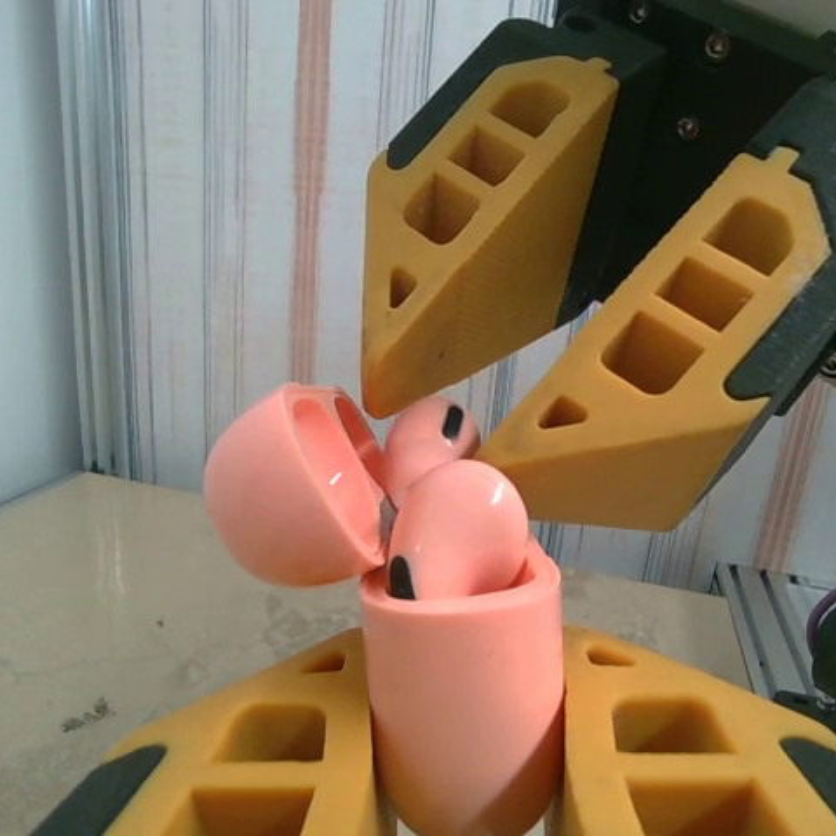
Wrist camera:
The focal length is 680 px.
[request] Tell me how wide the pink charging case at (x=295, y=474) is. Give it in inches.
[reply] 0.8 inches
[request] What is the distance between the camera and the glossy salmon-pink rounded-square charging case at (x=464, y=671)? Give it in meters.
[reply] 0.063 meters
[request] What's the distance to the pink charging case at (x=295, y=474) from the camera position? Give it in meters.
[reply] 0.074 meters
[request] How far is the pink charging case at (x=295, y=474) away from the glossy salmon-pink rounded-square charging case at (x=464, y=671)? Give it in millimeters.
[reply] 27 millimeters
